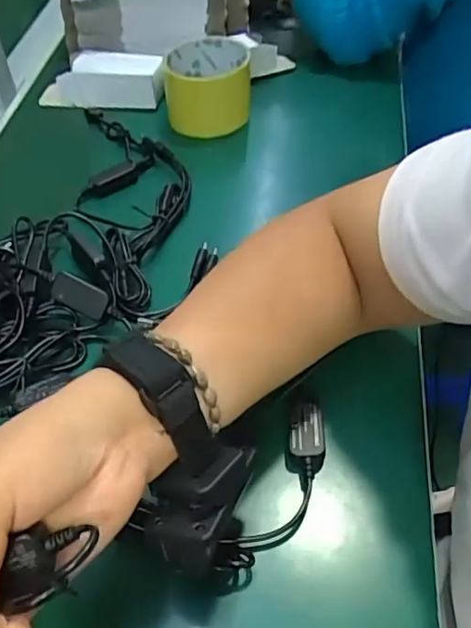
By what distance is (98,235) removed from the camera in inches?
18.50

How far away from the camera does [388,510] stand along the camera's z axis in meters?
0.32

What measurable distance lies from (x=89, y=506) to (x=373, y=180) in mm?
234

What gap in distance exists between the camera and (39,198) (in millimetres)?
718

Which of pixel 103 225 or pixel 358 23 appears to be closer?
pixel 103 225

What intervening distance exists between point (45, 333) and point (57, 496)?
0.23 m

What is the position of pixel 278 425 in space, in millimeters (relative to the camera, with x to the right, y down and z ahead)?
(26, 71, 354)

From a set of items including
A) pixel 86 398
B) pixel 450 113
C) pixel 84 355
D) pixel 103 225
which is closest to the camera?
pixel 86 398

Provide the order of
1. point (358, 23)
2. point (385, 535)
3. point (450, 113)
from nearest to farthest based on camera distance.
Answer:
1. point (385, 535)
2. point (358, 23)
3. point (450, 113)

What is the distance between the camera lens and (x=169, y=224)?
47.9cm

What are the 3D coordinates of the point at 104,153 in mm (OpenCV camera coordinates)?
(-139, -162, 620)

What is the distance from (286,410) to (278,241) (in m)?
0.10

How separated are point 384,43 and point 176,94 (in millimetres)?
250

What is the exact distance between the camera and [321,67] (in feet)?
2.28

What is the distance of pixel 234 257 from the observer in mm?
322

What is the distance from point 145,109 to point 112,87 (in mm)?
38

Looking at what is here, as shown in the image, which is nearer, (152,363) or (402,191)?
(152,363)

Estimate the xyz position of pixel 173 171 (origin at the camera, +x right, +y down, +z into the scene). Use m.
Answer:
(-0.058, -0.125, 0.543)

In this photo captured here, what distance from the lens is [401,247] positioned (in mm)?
285

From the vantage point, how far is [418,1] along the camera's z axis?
0.62 metres

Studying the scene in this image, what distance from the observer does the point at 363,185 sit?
339 mm

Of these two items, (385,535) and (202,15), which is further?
(202,15)

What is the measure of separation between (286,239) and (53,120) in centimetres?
42.6
